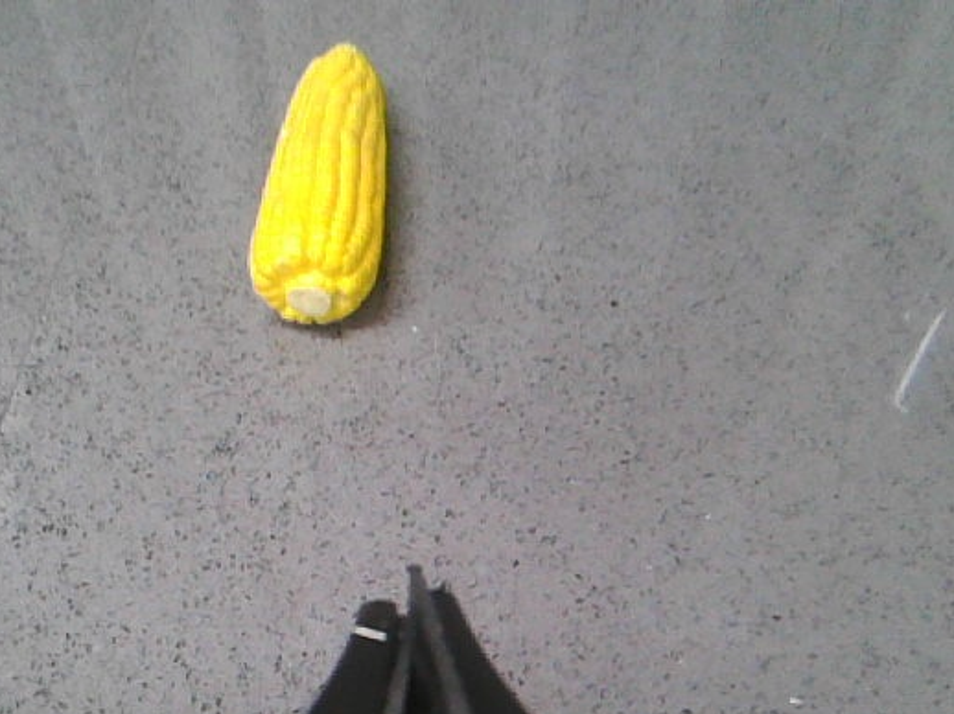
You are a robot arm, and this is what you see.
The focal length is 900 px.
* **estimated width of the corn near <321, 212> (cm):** 4.8
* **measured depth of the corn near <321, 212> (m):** 0.348
